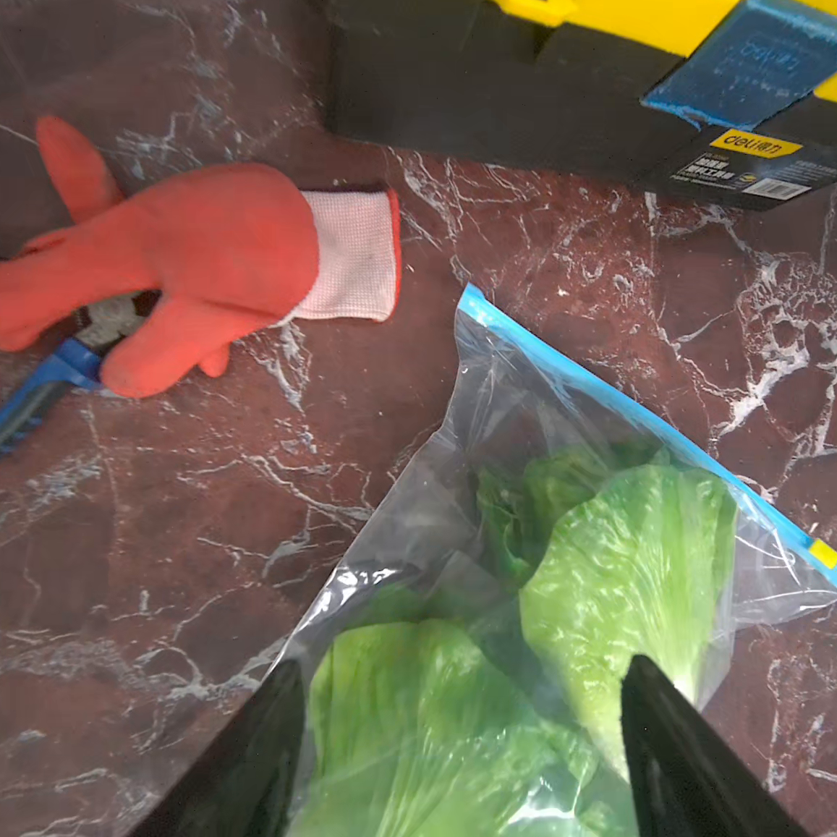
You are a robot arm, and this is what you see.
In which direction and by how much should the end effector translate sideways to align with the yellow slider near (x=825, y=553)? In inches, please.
It comes to 7.9 in to the right.
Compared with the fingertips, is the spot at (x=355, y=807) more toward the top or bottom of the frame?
The spot at (x=355, y=807) is closer to the bottom edge than the fingertips.
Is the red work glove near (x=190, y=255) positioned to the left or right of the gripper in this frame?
Easy: left.
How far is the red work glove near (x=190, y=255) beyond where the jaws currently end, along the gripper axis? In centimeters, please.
15.5 cm more.
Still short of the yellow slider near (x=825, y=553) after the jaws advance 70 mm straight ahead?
Yes
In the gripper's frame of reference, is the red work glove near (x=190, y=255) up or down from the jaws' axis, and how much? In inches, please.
You'd move 1.8 in up.
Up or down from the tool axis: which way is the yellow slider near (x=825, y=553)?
Shift down.
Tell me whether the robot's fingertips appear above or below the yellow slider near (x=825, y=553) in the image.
The robot's fingertips appear below the yellow slider near (x=825, y=553) in the image.
